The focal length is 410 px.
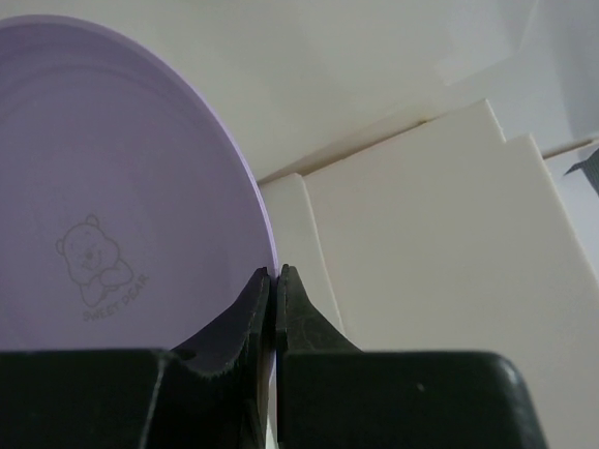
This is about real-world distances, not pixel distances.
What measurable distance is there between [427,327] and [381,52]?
0.41 m

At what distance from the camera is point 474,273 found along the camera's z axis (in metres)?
0.62

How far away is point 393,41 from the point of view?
47.9 cm

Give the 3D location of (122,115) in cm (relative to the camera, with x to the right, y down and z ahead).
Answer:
(-6.7, -4.1, 15.3)

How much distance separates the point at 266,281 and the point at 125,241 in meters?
0.07

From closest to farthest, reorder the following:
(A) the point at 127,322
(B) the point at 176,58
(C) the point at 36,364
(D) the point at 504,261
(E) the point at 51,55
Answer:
1. (C) the point at 36,364
2. (E) the point at 51,55
3. (A) the point at 127,322
4. (B) the point at 176,58
5. (D) the point at 504,261

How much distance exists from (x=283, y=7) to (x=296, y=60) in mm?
86

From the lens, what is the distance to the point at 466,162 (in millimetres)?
643

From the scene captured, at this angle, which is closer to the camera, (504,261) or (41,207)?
(41,207)

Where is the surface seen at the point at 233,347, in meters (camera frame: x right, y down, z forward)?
(-0.012, 0.023, 0.076)

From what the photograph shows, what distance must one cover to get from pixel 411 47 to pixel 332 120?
0.17m

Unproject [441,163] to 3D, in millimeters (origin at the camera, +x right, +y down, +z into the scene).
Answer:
(227, -97, 657)

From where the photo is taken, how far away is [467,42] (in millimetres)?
536

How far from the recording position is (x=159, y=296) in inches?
6.53

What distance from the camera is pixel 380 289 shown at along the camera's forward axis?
26.58 inches

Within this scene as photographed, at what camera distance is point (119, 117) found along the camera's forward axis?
154 mm

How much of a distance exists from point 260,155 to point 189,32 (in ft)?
1.05

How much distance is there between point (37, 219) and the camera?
0.17 metres

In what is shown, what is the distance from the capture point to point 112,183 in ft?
0.53

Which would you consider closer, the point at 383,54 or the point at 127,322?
the point at 127,322

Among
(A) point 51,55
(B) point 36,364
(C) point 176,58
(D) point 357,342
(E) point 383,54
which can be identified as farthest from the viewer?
(D) point 357,342

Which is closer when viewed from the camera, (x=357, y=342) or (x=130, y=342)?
(x=130, y=342)

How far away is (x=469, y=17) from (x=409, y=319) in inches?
17.05
